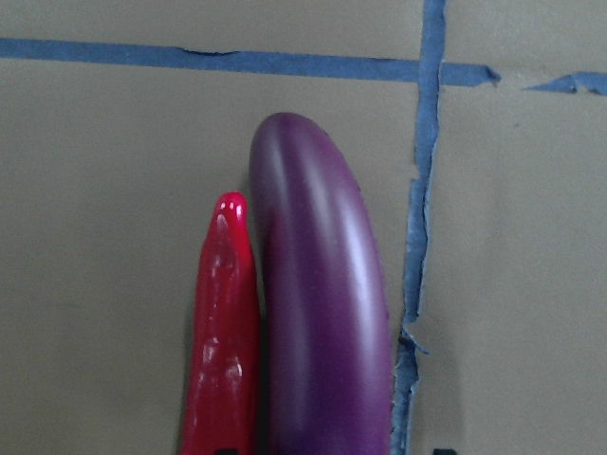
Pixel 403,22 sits 19.2 centimetres from the camera.
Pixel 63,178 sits 19.6 centimetres from the camera.
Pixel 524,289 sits 17.3 centimetres from the camera.
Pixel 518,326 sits 17.1 centimetres from the camera.
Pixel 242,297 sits 15.4 centimetres from the camera.
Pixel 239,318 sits 15.4 centimetres from the camera.
